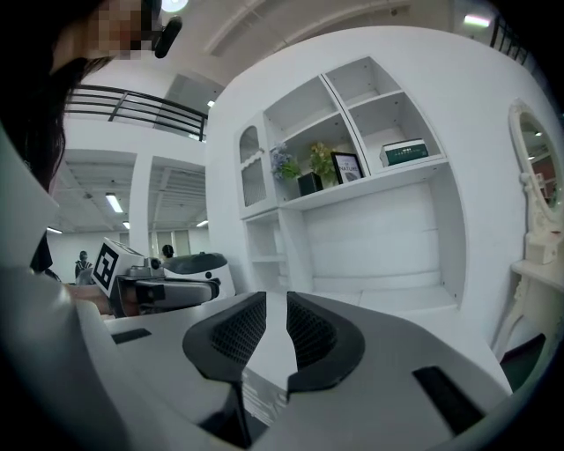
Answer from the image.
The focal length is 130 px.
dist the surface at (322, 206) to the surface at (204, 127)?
2.860 m
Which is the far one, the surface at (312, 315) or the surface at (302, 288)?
The surface at (302, 288)
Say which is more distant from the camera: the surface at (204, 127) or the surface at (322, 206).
The surface at (204, 127)
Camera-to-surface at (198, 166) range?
1.771 m
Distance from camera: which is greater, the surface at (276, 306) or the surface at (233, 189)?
The surface at (233, 189)
